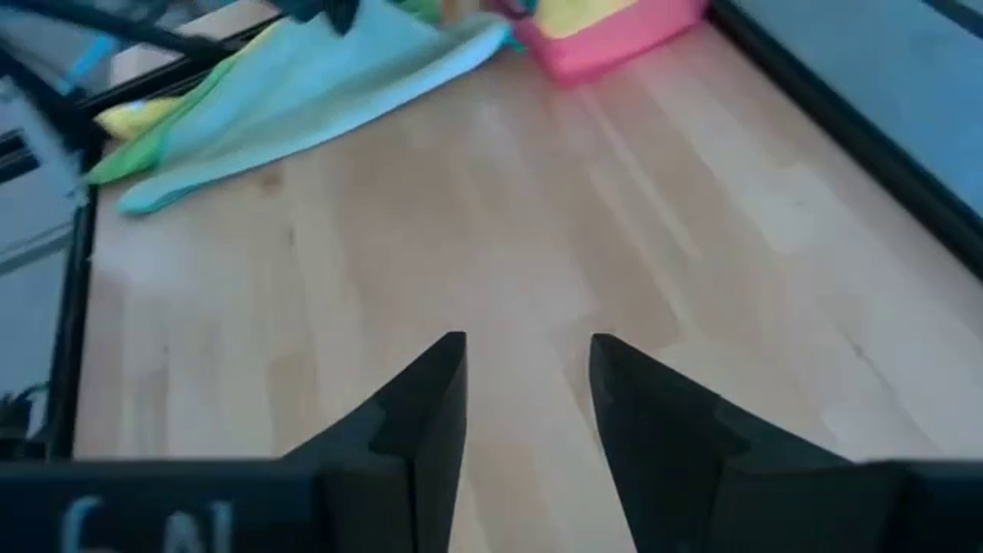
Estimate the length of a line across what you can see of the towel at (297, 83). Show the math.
Physical size ≈ 45.2 cm
Edge pixels: (87, 179), (427, 25)
Size in pixels = sqrt((427 - 87)^2 + (179 - 25)^2) = 373 px
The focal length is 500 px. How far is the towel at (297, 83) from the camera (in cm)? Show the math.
Depth = focal length * physical size / size in pixels = 500 * 45.2 / 373 = 60.6 cm
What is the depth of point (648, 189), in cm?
43.2
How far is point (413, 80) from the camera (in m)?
0.546
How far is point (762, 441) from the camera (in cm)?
6.2
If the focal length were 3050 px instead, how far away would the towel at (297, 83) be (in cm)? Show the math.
Depth = focal length * physical size / size in pixels = 3050 * 45.2 / 373 = 369.6 cm
